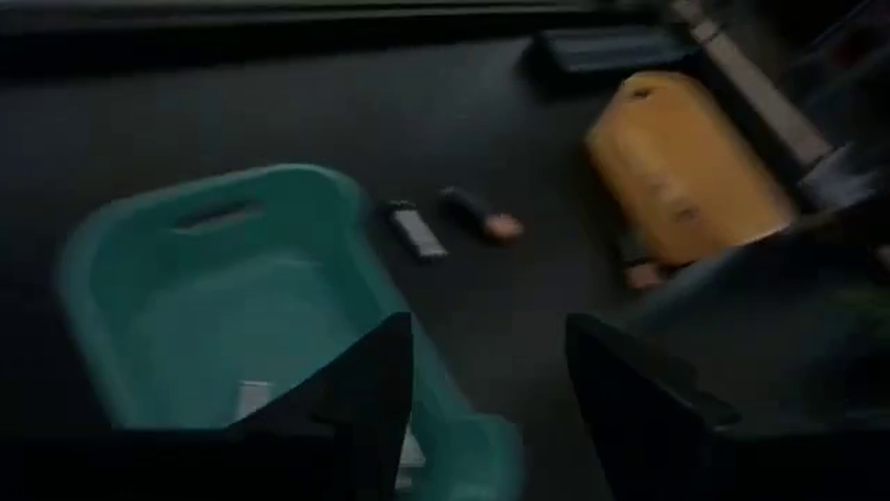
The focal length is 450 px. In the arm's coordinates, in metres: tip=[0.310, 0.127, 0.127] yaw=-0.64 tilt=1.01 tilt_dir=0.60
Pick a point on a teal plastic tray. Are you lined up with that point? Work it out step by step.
Teal plastic tray: pixel (227, 285)
Going straight down, the gripper lands at: (343, 434)
Gap right in the image ≈ -0.064 m
Gap up in the image ≈ 0.058 m
Image right, in the arm's axes = (cos(yaw), sin(yaw)) = (cos(-0.64), sin(-0.64)) = (0.802, -0.597)
Image up, in the arm's axes = (-sin(yaw), cos(yaw)) = (0.597, 0.802)
Move = gap right * image right + gap up * image up = -0.064 * (0.802, -0.597) + 0.058 * (0.597, 0.802) = (-0.017, 0.085) m
Target = tip + move = (0.310, 0.127) + (-0.017, 0.085) = (0.293, 0.212) m
Length of the move = sqrt((-0.017)^2 + 0.085^2) = 0.087 m
Lined up (within 0.02 m)? 0.087 >= 0.02, so no
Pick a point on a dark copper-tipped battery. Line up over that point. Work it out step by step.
Dark copper-tipped battery: pixel (495, 224)
Going straight down, the gripper lands at: (343, 434)
Gap right in the image ≈ 0.076 m
Gap up in the image ≈ 0.131 m
Image right, in the arm's axes = (cos(yaw), sin(yaw)) = (cos(-0.64), sin(-0.64)) = (0.802, -0.597)
Image up, in the arm's axes = (-sin(yaw), cos(yaw)) = (0.597, 0.802)
Move = gap right * image right + gap up * image up = 0.076 * (0.802, -0.597) + 0.131 * (0.597, 0.802) = (0.139, 0.060) m
Target = tip + move = (0.310, 0.127) + (0.139, 0.060) = (0.449, 0.187) m
Length of the move = sqrt(0.139^2 + 0.060^2) = 0.151 m
Lined up already (within 0.02 m)? 0.151 >= 0.02, so no
